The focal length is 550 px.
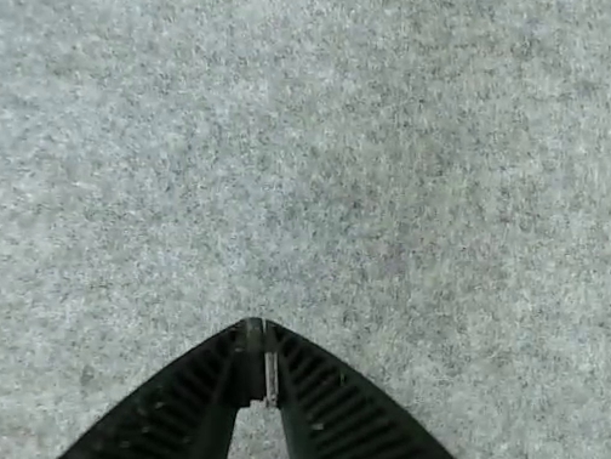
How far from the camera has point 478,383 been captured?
0.702 feet

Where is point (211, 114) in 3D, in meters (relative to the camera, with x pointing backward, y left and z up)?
(-0.201, 0.034, 0.042)

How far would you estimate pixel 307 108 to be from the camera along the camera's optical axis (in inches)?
8.21

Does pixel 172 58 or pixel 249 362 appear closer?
pixel 249 362

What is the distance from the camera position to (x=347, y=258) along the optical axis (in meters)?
0.207

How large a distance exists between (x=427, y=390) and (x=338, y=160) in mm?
93

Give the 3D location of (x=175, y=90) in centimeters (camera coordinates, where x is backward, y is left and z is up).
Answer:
(-19.9, 4.7, 5.0)

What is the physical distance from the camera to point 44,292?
18.4 cm

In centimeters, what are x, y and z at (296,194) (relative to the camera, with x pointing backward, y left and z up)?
(-20.5, 0.3, 1.3)

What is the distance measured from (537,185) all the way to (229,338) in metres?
0.156

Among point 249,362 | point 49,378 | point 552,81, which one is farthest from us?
point 552,81

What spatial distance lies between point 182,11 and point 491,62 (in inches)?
4.79

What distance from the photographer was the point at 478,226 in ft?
0.720

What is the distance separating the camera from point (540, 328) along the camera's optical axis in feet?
0.726

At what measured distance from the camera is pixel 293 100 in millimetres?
208

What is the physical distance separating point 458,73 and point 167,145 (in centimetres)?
11.7

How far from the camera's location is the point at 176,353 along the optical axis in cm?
19.2

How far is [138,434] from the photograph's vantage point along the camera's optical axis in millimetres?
91

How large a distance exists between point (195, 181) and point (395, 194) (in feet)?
0.249

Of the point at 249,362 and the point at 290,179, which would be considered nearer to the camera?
the point at 249,362

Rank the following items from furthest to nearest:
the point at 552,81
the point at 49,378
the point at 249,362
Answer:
the point at 552,81 > the point at 49,378 > the point at 249,362

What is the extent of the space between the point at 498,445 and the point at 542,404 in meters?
0.024
